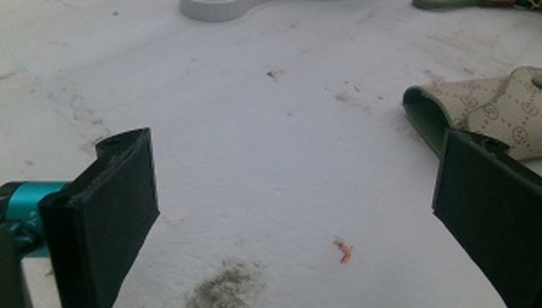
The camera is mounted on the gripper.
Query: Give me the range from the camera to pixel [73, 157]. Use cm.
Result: Pixel [73, 157] appears at a camera distance of 19.6 centimeters.
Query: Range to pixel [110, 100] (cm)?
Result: Pixel [110, 100] lies at roughly 23.3 centimeters from the camera.
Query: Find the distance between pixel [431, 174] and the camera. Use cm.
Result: The estimated depth of pixel [431, 174] from the camera is 20.3 centimeters.
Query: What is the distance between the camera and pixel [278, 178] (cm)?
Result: Along the camera's viewing axis, pixel [278, 178] is 19.4 centimeters out.
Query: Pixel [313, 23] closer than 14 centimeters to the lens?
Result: No
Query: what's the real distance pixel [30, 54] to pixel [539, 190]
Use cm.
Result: Taking depth into account, pixel [30, 54] and pixel [539, 190] are 30.6 centimeters apart.
